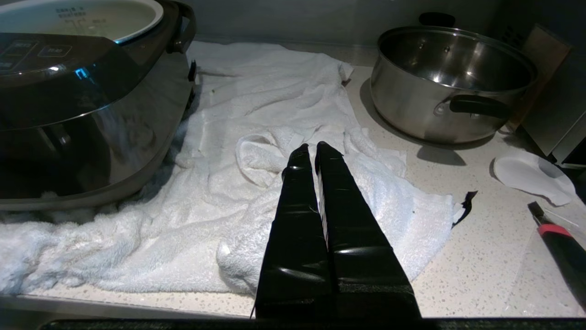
Going straight from point (504, 171) to the crumpled white towel near (268, 157) covers 365 mm.
Measured from the camera, the farther of the crumpled white towel near (268, 157) and point (55, 97) is the crumpled white towel near (268, 157).
The distance from the camera to point (486, 171) is 454 mm.
From the viewpoint of this photo, point (90, 179) is 303 mm away.
The camera depth at point (31, 31) is 429 mm.
